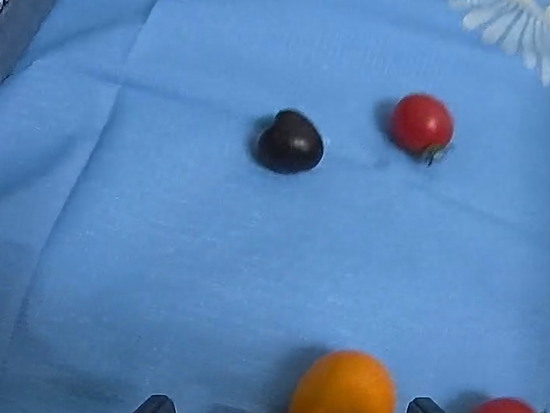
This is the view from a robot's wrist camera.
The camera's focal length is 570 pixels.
gripper aperture needed for the red fruit @ [423, 125]?
0.03 m
Distance of the red fruit @ [423, 125] from the lens?
0.27 m
